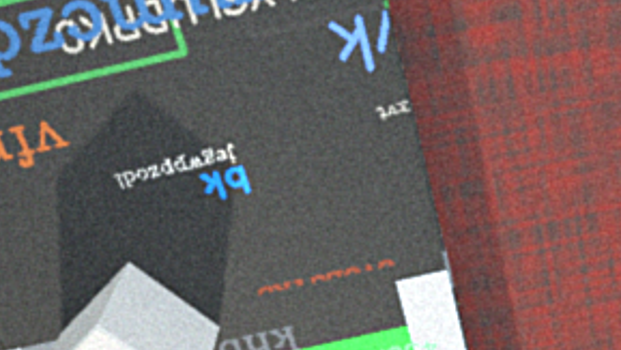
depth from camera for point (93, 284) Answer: About 24.0 cm from the camera.
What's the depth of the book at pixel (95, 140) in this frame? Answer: About 22.2 cm.
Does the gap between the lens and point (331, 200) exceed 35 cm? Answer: no
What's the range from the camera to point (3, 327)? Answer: The depth is 24.7 cm.
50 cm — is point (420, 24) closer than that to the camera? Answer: yes
